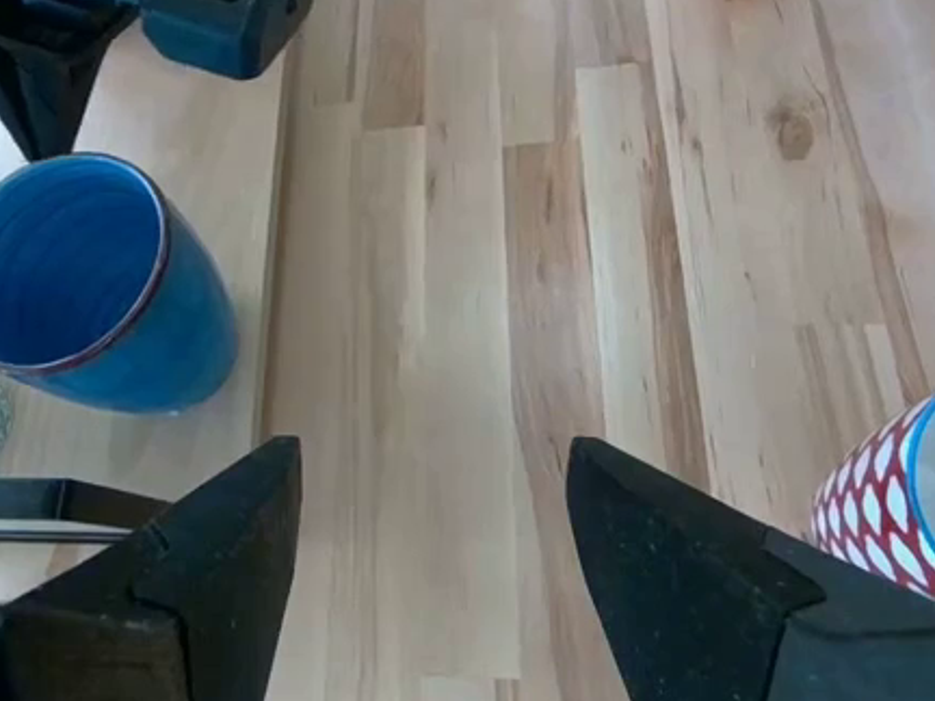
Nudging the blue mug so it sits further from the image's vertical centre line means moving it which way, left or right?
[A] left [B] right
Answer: [A]
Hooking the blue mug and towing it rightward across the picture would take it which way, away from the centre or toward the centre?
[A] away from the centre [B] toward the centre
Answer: [B]
